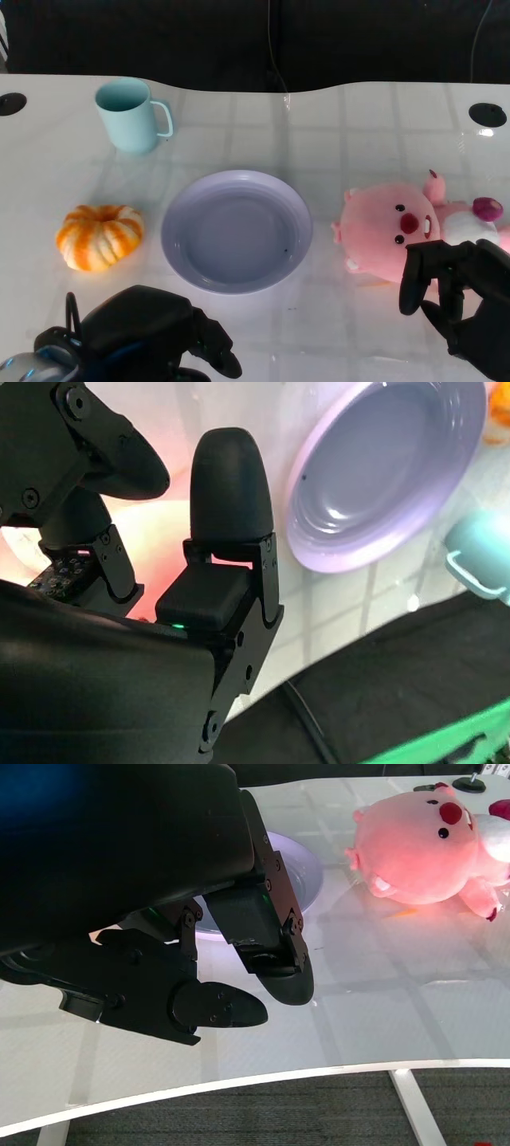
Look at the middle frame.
What does the plate near (392, 463) measure across?
Options: 0.279 m | 0.124 m | 0.186 m

0.186 m

